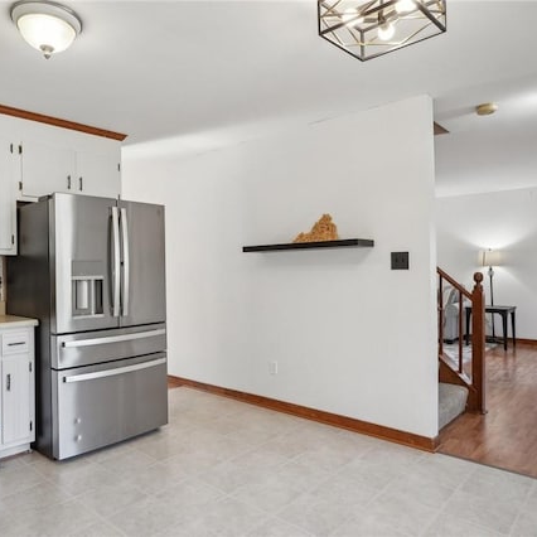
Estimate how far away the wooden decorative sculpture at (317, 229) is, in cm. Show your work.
Endpoints: (293, 240), (338, 236)
Actual size ≈ 36.2 cm
Size in pixels = sqrt((338 - 293)^2 + (240 - 236)^2) = 45 px
Focal length ≈ 460 px
Distance from the camera = focal length * actual size / size in pixels = 460 * 36.2 / 45 = 370.0 cm
